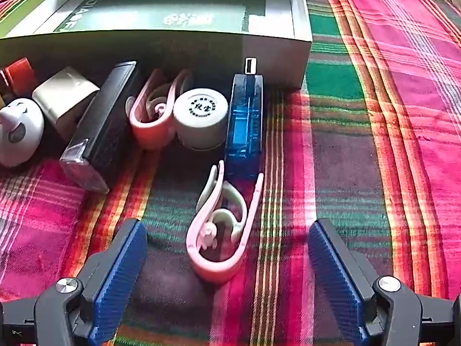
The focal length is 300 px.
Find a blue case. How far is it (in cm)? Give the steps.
Pixel: (245, 122)
Opposite edges: (228, 125), (262, 128)
Size in pixels = √((262 − 228)² + (128 − 125)²) = 34 px
Physical size ≈ 1.5 cm
Distance from the camera = focal length × physical size ÷ size in pixels = 300 × 1.5 ÷ 34 = 13.2 cm
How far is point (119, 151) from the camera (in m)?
0.139
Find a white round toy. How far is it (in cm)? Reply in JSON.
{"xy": [17, 132], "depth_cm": 13.7}
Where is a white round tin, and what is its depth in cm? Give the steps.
Pixel: (201, 117)
Opposite edges: (197, 150), (202, 88)
Size in pixels = √((202 − 197)² + (150 − 88)²) = 62 px
Physical size ≈ 3.1 cm
Distance from the camera = focal length × physical size ÷ size in pixels = 300 × 3.1 ÷ 62 = 15.0 cm
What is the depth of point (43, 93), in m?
0.152
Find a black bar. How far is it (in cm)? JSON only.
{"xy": [101, 132], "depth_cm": 12.5}
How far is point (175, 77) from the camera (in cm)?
15.8
